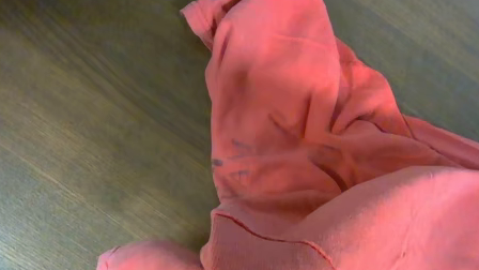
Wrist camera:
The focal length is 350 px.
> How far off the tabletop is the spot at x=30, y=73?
roughly 0.000 m
